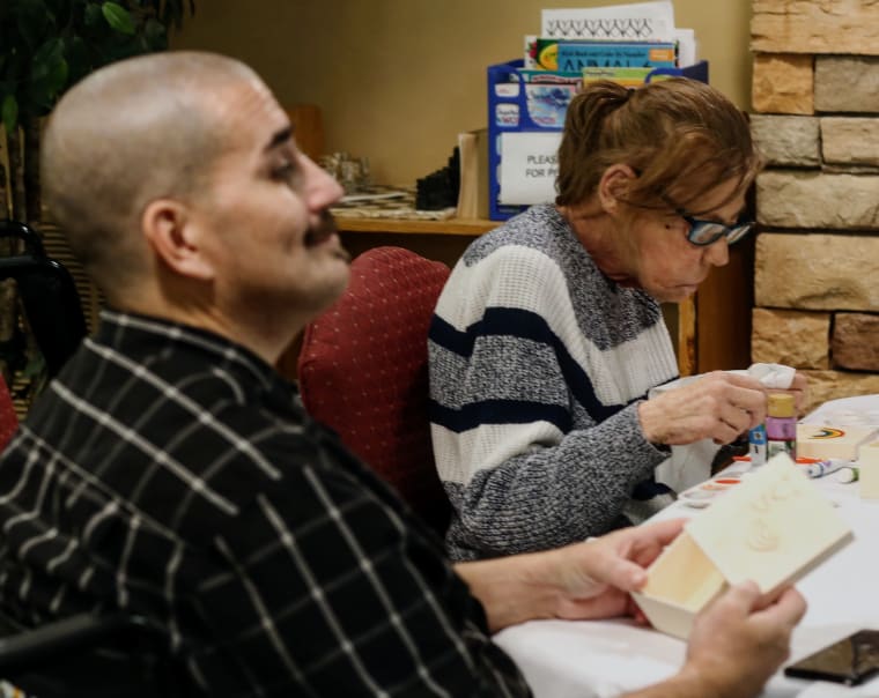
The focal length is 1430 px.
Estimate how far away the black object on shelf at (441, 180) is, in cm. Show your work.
Edge pixels: (454, 146), (454, 207)
Actual span ≈ 16.0 cm
Span in the image = 207 − 146 = 61 px
Distance = focal length × actual span ÷ span in the image = 1430 × 16.0 ÷ 61 = 375.1 cm
